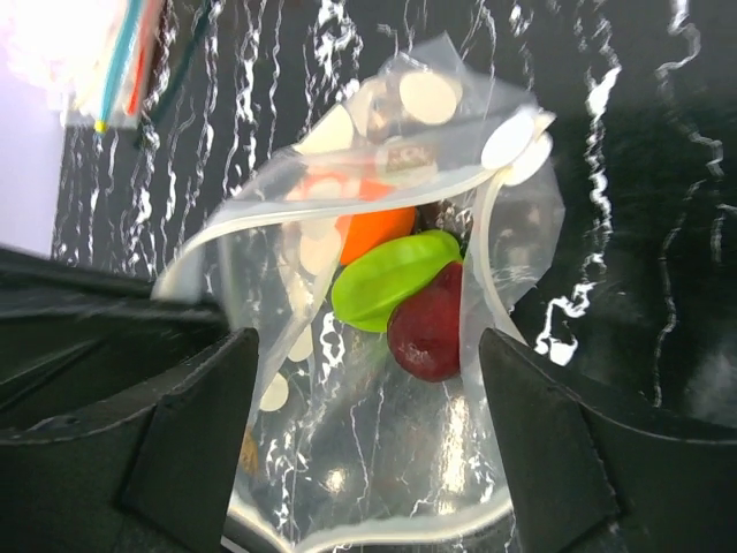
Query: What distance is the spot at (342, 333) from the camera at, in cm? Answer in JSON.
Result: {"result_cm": 35.9}
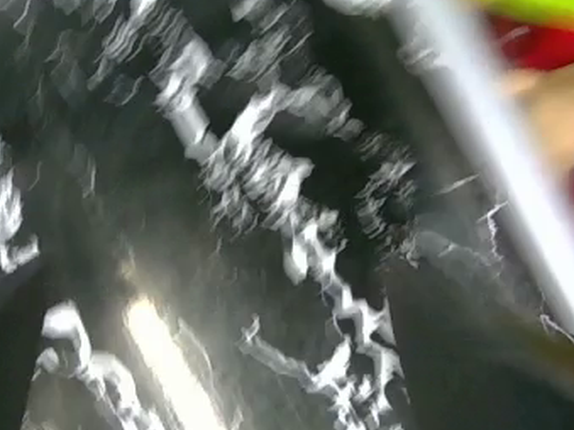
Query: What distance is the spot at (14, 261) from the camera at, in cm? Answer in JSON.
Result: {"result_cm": 33.1}
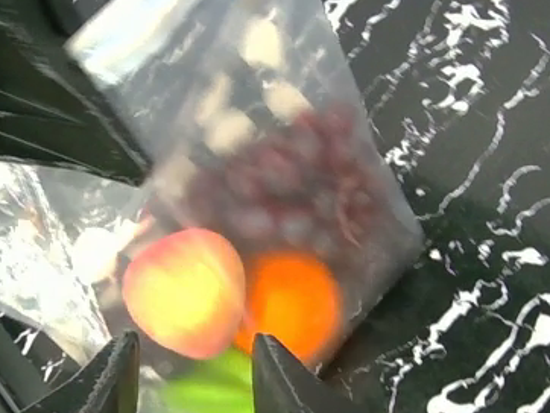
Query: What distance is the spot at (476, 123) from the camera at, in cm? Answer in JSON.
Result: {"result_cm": 44.7}
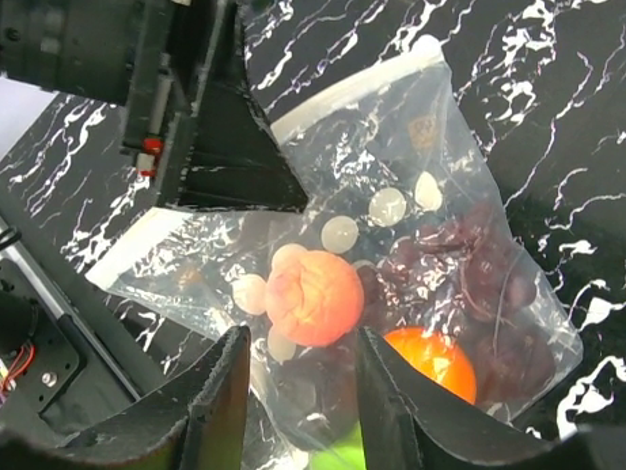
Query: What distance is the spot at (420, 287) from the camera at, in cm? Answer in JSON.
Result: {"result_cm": 36.0}
